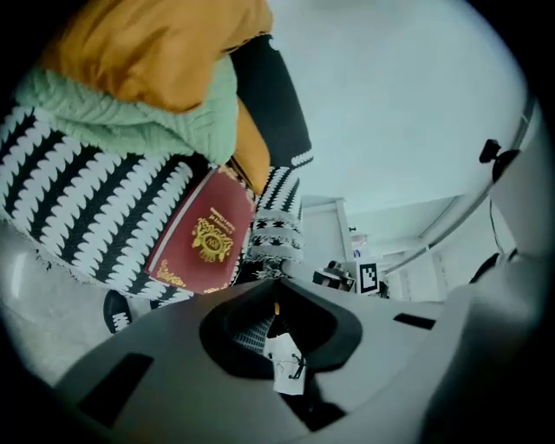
- Find the depth of pixel x=311, y=233. I need it in inches. Tell me briefly.
- Looking through the camera, pixel x=311, y=233 is about 34.1 inches away.
- Give the depth of pixel x=286, y=100 relative to the camera. I need it in inches. Answer in a sentence.
- From the viewpoint of this photo, pixel x=286, y=100 is 14.8 inches away.
- distance from camera to pixel x=338, y=144? I need it in inches. Tell me briefly.
- Looking through the camera, pixel x=338, y=144 is about 22.2 inches away.
- I'd like the distance from the camera to pixel x=188, y=247. I need it in inches. Tell me briefly.
- The camera is separated from pixel x=188, y=247 by 8.1 inches.
- i need the depth for pixel x=388, y=194
I need it in inches. Tell me briefly.
- The range from the camera to pixel x=388, y=194 is 32.0 inches.
- How far off is pixel x=214, y=258 from whoever took this picture? I need it in inches. Tell me briefly.
- The depth at pixel x=214, y=258 is 9.9 inches.
